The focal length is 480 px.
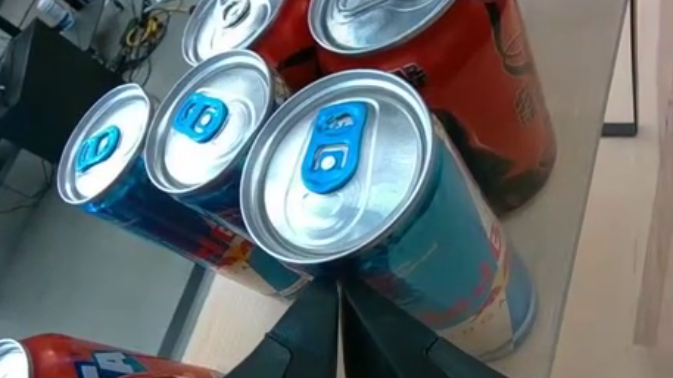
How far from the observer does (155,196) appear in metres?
0.169

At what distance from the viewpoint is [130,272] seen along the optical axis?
75.05 inches

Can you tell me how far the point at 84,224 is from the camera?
2240 millimetres

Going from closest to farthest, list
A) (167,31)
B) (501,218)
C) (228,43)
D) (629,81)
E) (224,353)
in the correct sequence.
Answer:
1. (228,43)
2. (501,218)
3. (224,353)
4. (629,81)
5. (167,31)

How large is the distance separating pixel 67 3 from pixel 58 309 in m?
2.116

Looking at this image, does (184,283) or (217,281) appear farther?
(184,283)

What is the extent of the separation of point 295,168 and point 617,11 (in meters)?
0.213

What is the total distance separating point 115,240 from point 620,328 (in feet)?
6.922

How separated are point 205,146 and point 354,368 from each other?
0.084m

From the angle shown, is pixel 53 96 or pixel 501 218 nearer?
pixel 501 218

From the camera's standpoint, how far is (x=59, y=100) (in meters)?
2.031

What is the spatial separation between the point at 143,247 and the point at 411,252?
2018mm

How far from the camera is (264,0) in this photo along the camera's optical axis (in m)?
0.182

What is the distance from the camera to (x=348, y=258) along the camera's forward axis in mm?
101

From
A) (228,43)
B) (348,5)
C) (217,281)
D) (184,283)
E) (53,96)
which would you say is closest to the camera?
(348,5)

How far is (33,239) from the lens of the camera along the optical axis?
8.007 feet

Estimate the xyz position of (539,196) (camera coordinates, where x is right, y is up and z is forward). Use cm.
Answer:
(9.0, -0.4, 22.1)

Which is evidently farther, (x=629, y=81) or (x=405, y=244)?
(x=629, y=81)

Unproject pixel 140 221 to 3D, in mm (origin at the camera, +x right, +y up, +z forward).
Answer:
(-75, -12, 175)

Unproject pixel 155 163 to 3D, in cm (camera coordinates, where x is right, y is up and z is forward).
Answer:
(-5.8, 0.8, 14.8)

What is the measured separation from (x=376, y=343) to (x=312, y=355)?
1.2 centimetres

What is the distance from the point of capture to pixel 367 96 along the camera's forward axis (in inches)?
4.65

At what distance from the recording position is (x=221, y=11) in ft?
0.640
